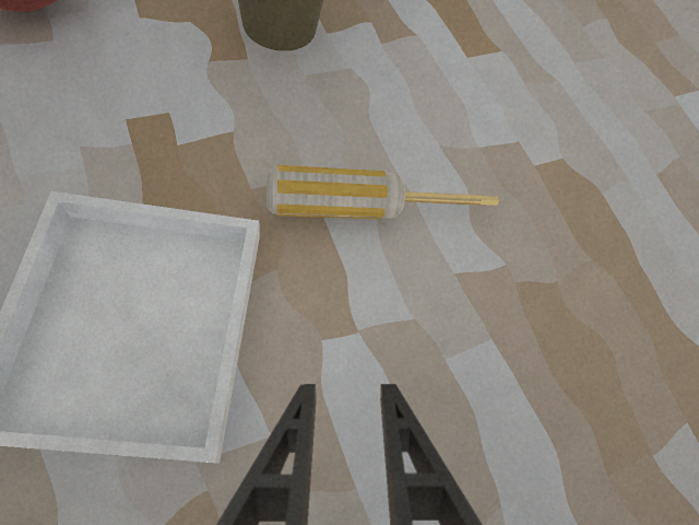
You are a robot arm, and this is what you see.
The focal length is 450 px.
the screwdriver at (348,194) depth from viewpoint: 8 inches.
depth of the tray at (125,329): 7 inches.
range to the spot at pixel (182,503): 7 inches.
